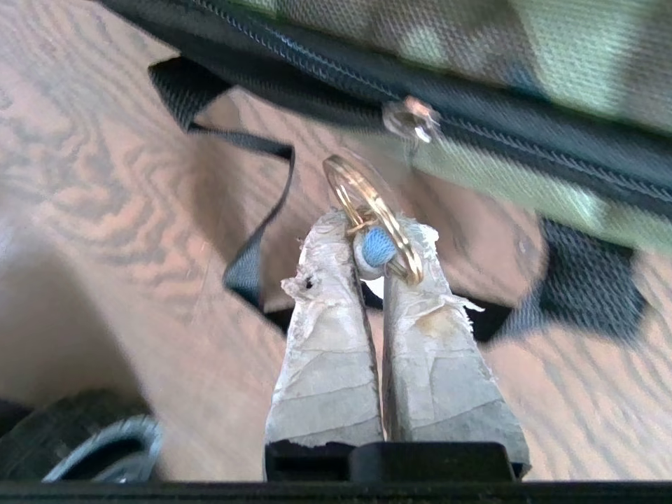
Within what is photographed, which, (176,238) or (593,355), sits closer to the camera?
(593,355)

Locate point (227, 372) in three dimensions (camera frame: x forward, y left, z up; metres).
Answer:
(0.358, 0.087, -0.097)

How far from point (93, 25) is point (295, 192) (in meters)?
0.237

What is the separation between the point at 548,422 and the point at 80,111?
430 mm

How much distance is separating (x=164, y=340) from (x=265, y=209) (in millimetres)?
166

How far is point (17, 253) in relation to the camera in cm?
48.7

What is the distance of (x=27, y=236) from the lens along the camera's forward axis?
1.548ft

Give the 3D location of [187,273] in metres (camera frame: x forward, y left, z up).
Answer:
(0.361, 0.120, -0.017)

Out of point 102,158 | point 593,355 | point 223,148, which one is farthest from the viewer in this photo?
point 102,158

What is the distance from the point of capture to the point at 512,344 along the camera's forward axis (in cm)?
24.8

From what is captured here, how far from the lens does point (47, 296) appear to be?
47.3 centimetres

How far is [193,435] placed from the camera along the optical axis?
393mm

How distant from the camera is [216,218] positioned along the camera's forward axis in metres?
0.336

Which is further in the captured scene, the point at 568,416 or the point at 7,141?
the point at 7,141

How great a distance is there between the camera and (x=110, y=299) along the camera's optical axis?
0.418 m

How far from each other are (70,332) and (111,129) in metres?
0.223

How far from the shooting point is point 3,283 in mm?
515
